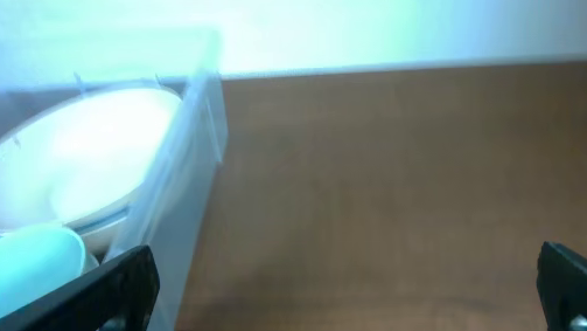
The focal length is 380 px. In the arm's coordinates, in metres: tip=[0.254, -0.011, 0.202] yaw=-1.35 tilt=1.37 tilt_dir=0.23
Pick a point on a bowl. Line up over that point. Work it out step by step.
Bowl: at (60, 174)
Spot straight below the gripper: below the picture
Gap right in the picture ≈ -0.310 m
Gap up in the picture ≈ 0.242 m
Picture right, in the arm's axes = (cos(yaw), sin(yaw)) = (cos(-1.35), sin(-1.35)) = (0.219, -0.976)
Picture up, in the arm's axes = (-sin(yaw), cos(yaw)) = (0.976, 0.219)
Move = gap right · picture right + gap up · picture up = -0.310 · (0.219, -0.976) + 0.242 · (0.976, 0.219) = (0.168, 0.356) m
Goal = tip + move = (0.254, -0.011) + (0.168, 0.356) = (0.422, 0.345) m
Length of the move = √(0.168² + 0.356²) = 0.394 m
Lined up already (within 0.02 m)? 0.394 ≥ 0.02, so no
